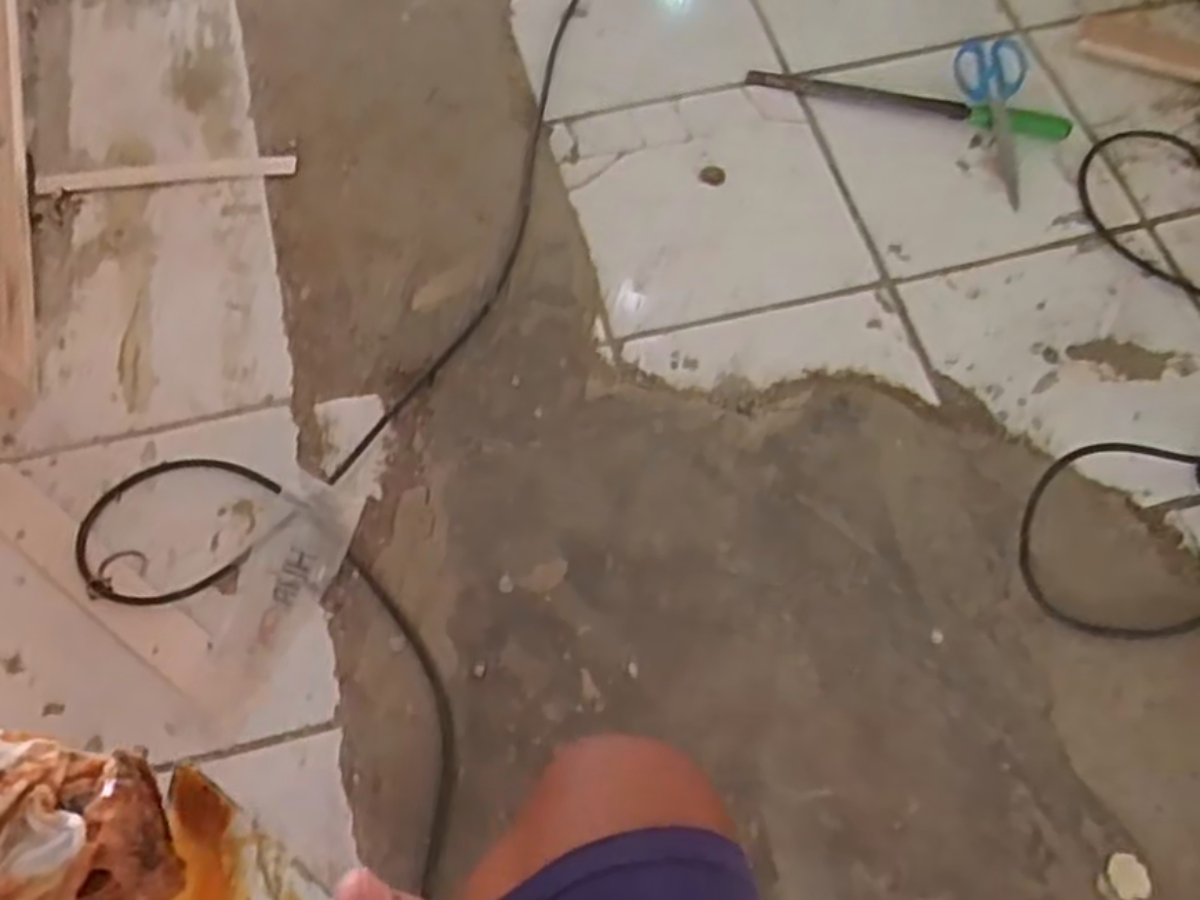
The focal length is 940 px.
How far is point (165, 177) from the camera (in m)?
0.992
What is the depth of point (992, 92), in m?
1.067
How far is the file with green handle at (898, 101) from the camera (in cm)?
109.8
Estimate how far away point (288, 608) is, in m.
0.775
